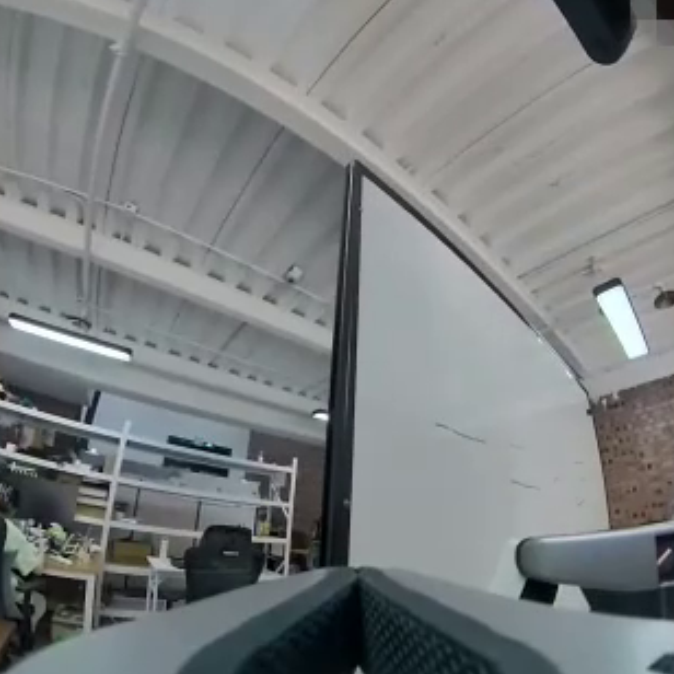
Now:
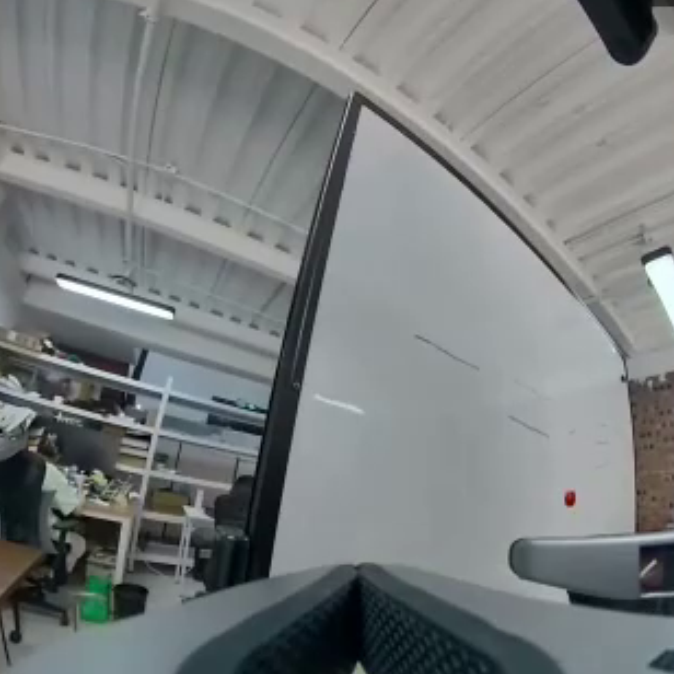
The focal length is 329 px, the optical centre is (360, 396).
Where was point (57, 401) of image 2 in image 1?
[10, 449]
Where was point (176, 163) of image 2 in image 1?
[136, 201]
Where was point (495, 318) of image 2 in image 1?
[491, 386]
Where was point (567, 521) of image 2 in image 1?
hidden
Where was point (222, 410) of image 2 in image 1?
[179, 452]
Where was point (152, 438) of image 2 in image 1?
[110, 486]
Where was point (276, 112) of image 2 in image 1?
[242, 155]
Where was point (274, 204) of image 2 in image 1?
[236, 245]
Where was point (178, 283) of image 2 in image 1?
[134, 323]
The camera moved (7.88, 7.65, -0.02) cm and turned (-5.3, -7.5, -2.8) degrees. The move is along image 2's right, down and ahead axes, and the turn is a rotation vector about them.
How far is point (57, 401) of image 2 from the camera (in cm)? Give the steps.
Same point in image 1: (10, 449)
Lens distortion: too large to triangulate
Estimated depth ≈ 284.2 cm
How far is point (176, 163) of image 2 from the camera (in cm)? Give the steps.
Same point in image 1: (136, 201)
Lens distortion: too large to triangulate
Estimated depth ≈ 192.4 cm
